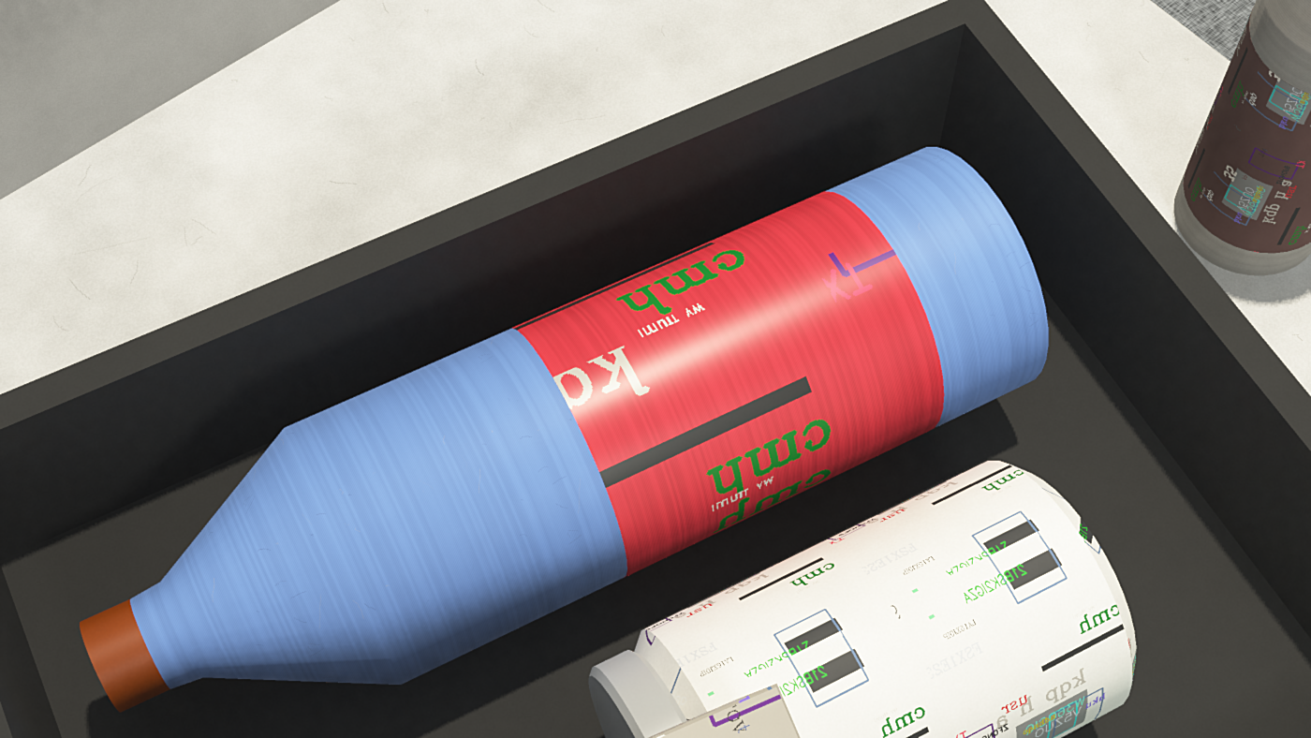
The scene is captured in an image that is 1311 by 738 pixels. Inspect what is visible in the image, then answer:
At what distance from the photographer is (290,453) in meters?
0.52

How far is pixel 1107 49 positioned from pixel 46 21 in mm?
411

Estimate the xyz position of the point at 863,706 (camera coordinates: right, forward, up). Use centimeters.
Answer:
(5.7, 47.5, -9.3)

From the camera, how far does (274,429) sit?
23.84 inches

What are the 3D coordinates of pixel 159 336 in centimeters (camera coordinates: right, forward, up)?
(-15.7, 54.9, 1.0)

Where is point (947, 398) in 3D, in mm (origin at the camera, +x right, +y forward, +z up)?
(94, 557, -10)

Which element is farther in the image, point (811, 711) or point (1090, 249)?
point (1090, 249)

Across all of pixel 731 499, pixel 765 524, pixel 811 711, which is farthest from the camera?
pixel 765 524

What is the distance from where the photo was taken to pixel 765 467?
0.54 m

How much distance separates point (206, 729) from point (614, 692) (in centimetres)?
15.4

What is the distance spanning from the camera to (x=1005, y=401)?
61.6cm

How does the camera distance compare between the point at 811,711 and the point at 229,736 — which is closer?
the point at 811,711

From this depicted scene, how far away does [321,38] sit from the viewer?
70.9 cm

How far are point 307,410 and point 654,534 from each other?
147 mm

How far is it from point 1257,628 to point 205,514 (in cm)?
35.7

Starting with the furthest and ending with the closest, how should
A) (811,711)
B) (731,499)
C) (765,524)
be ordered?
(765,524), (731,499), (811,711)

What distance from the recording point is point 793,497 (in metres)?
0.60

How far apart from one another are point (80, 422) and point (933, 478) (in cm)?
28.5

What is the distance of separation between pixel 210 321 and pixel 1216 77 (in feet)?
1.33

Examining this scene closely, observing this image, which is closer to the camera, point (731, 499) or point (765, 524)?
point (731, 499)

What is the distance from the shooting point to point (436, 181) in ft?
2.20

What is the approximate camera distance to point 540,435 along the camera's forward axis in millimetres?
513

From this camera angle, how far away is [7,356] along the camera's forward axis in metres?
0.63
